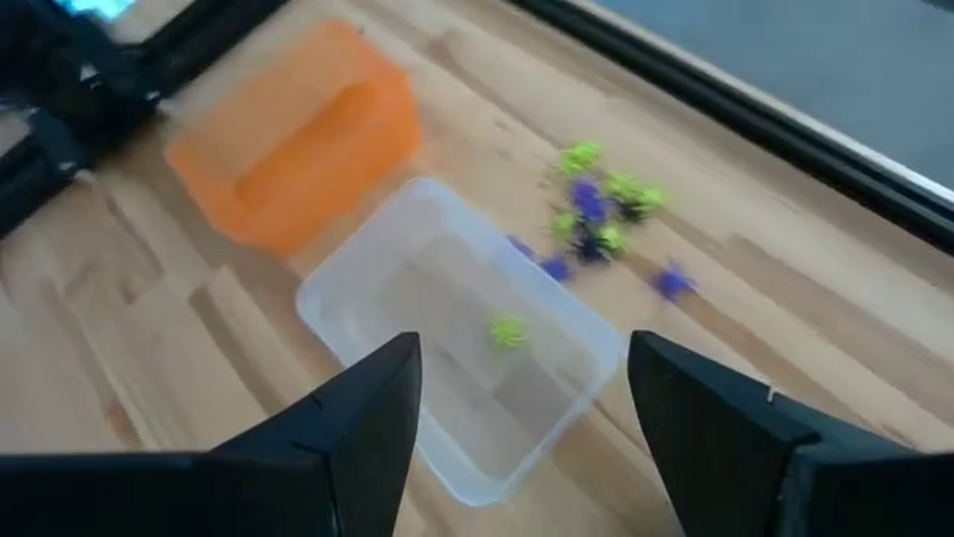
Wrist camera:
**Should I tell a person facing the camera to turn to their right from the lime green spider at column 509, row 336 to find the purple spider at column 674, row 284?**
no

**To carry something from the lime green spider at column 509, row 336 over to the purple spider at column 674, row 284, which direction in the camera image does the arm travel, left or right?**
right

